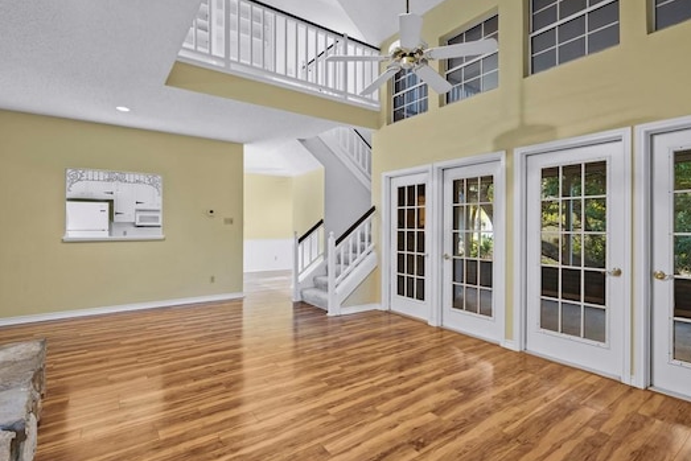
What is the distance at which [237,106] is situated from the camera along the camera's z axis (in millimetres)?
4202

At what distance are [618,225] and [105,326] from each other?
5.40 m

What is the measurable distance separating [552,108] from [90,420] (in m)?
4.38

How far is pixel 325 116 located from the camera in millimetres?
4797

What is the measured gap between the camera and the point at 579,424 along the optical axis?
7.76ft

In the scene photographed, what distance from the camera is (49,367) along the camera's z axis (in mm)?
3021

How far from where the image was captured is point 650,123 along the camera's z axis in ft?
9.35

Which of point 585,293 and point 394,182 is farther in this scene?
point 394,182

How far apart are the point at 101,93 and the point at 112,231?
6.63 ft

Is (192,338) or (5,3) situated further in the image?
(192,338)

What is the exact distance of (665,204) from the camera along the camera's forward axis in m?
2.84

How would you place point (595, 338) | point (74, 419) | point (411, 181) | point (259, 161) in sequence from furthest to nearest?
point (259, 161), point (411, 181), point (595, 338), point (74, 419)

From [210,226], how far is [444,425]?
471 cm

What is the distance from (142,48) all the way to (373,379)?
11.1ft

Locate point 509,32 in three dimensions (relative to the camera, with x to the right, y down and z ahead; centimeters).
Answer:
(166, -202, 378)

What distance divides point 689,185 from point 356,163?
15.4 feet

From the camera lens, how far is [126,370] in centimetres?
301

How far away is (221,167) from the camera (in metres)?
5.90

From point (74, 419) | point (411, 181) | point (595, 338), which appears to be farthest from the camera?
point (411, 181)

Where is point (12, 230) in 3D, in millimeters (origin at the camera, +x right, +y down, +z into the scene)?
(-4164, -2, 4339)

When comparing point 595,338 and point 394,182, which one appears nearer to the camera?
point 595,338

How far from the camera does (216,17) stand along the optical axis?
19.3ft

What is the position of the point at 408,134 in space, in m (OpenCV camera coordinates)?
(0.83, -1.28, 4.86)
